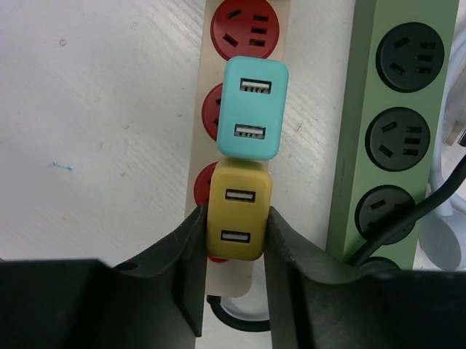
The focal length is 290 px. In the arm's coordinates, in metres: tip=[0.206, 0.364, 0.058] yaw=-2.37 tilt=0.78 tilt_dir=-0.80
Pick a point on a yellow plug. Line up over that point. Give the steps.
Yellow plug: pixel (237, 211)
Where the gripper would land: (236, 213)
Gap right in the image ~ 0.001 m
Gap up in the image ~ 0.006 m
Image right, in the arm's axes = (cos(yaw), sin(yaw)) = (cos(-2.37), sin(-2.37)) = (-0.717, -0.697)
Image up, in the arm's axes = (-sin(yaw), cos(yaw)) = (0.697, -0.717)
Move = gap right * image right + gap up * image up = 0.001 * (-0.717, -0.697) + 0.006 * (0.697, -0.717) = (0.003, -0.005) m
Goal = tip + move = (0.206, 0.364) + (0.003, -0.005) = (0.209, 0.359) m
Length of the move = sqrt(0.003**2 + (-0.005)**2) = 0.006 m
Already lined up (within 0.02 m)? 0.006 < 0.02, so yes
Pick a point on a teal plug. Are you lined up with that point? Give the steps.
Teal plug: pixel (253, 109)
Where the gripper would land: (236, 213)
Gap right in the image ~ 0.008 m
Gap up in the image ~ 0.048 m
Image right, in the arm's axes = (cos(yaw), sin(yaw)) = (cos(-2.37), sin(-2.37)) = (-0.717, -0.697)
Image up, in the arm's axes = (-sin(yaw), cos(yaw)) = (0.697, -0.717)
Move = gap right * image right + gap up * image up = 0.008 * (-0.717, -0.697) + 0.048 * (0.697, -0.717) = (0.028, -0.040) m
Goal = tip + move = (0.206, 0.364) + (0.028, -0.040) = (0.234, 0.324) m
Length of the move = sqrt(0.028**2 + (-0.040)**2) = 0.049 m
Lined up (within 0.02 m)? 0.049 >= 0.02, so no
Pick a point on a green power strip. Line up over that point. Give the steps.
Green power strip: pixel (389, 123)
Where the gripper would land: (236, 213)
Gap right in the image ~ 0.088 m
Gap up in the image ~ 0.047 m
Image right, in the arm's axes = (cos(yaw), sin(yaw)) = (cos(-2.37), sin(-2.37)) = (-0.717, -0.697)
Image up, in the arm's axes = (-sin(yaw), cos(yaw)) = (0.697, -0.717)
Move = gap right * image right + gap up * image up = 0.088 * (-0.717, -0.697) + 0.047 * (0.697, -0.717) = (-0.030, -0.095) m
Goal = tip + move = (0.206, 0.364) + (-0.030, -0.095) = (0.176, 0.269) m
Length of the move = sqrt((-0.030)**2 + (-0.095)**2) = 0.100 m
Already lined up (within 0.02 m)? 0.100 >= 0.02, so no
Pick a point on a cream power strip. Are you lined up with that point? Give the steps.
Cream power strip: pixel (244, 29)
Where the gripper would land: (236, 213)
Gap right in the image ~ 0.004 m
Gap up in the image ~ 0.096 m
Image right, in the arm's axes = (cos(yaw), sin(yaw)) = (cos(-2.37), sin(-2.37)) = (-0.717, -0.697)
Image up, in the arm's axes = (-sin(yaw), cos(yaw)) = (0.697, -0.717)
Move = gap right * image right + gap up * image up = 0.004 * (-0.717, -0.697) + 0.096 * (0.697, -0.717) = (0.064, -0.072) m
Goal = tip + move = (0.206, 0.364) + (0.064, -0.072) = (0.270, 0.292) m
Length of the move = sqrt(0.064**2 + (-0.072)**2) = 0.096 m
Lined up (within 0.02 m)? 0.096 >= 0.02, so no
